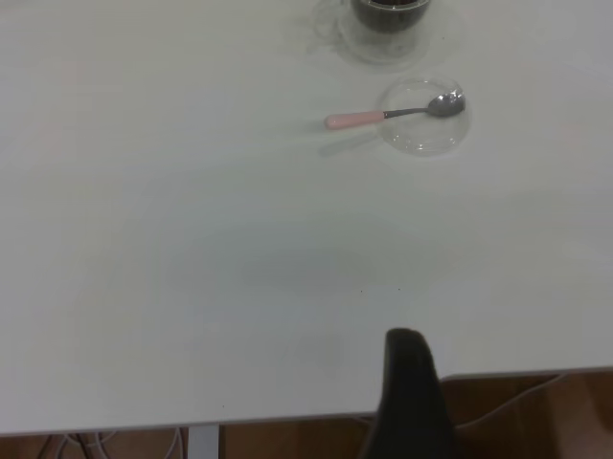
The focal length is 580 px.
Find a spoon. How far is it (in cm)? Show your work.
Location: (445, 105)
Opposite edges: (327, 128), (465, 101)
Size in the image = √((465 - 327)² + (128 - 101)²) = 141 px
Real size ≈ 13.5 cm
Depth = focal length · real size / size in the image = 580 · 13.5 / 141 = 55.5 cm
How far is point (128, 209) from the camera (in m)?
0.524
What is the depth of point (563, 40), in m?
0.603
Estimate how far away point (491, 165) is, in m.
0.541
